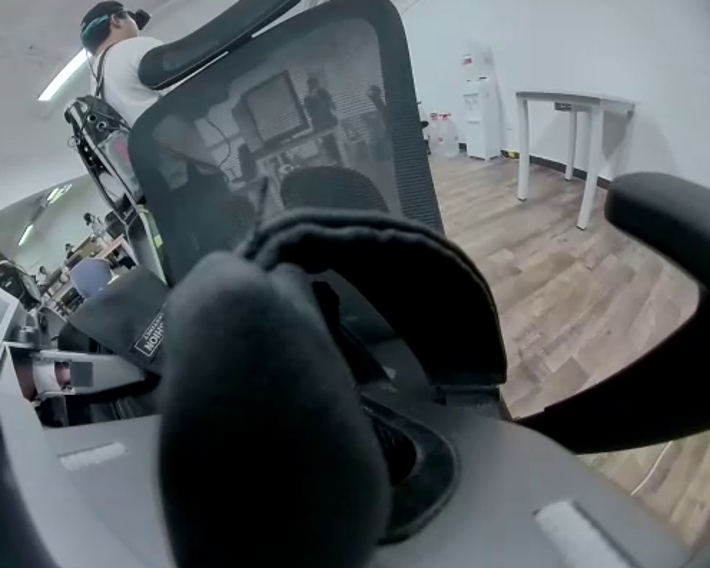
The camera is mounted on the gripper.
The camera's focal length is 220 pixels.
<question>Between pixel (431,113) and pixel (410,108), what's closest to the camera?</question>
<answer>pixel (410,108)</answer>
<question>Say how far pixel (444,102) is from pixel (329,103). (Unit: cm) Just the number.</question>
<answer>312.4</answer>
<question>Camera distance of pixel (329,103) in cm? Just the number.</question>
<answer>22.5</answer>
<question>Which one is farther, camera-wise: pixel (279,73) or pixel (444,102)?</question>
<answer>pixel (444,102)</answer>
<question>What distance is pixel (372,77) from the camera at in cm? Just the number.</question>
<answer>21.4</answer>
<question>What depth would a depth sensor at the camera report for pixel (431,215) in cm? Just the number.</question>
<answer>25.5</answer>
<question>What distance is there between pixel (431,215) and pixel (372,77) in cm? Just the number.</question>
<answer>19.6</answer>
